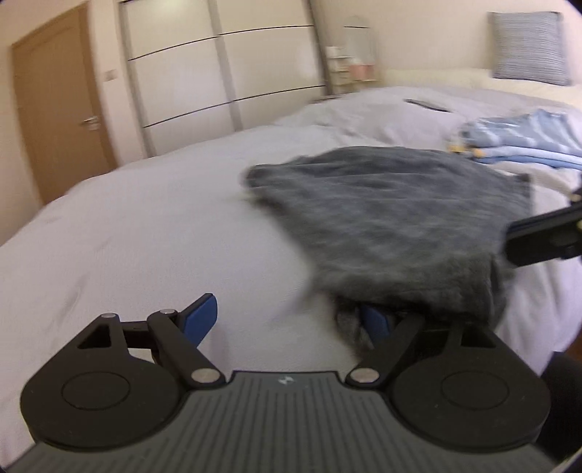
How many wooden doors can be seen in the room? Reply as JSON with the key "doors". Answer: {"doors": 1}
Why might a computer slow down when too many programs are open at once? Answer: The programs compete for limited memory and processor time, so each one can run more slowly.
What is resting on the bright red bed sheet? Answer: The sheet is white, not red.
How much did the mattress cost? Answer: The photo can't tell us what the mattress cost.
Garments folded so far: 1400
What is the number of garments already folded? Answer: 1400 garments
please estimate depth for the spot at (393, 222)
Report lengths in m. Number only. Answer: 0.20
